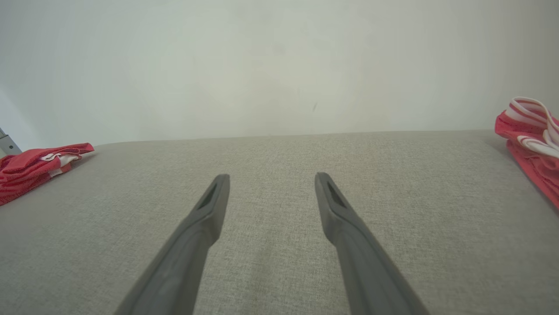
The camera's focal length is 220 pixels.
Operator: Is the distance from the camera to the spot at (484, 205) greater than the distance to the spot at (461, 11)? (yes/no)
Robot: no
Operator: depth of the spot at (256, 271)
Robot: The camera is 14.9 centimeters from the spot at (256, 271).
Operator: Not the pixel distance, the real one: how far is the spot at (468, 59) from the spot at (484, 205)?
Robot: They're about 34.3 centimeters apart.
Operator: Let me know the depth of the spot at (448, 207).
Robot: 17.1 centimeters, roughly.
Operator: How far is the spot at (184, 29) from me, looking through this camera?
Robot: 46.3 centimeters, roughly.
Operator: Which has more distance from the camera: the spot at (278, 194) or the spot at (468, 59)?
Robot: That would be the spot at (468, 59).
